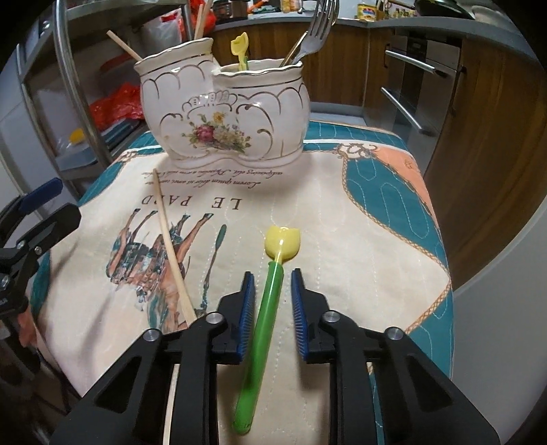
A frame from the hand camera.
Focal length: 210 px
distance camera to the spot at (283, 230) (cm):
15.1
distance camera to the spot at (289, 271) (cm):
13.4
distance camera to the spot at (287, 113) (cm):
15.6
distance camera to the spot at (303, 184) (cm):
18.6
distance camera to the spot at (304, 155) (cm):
21.5
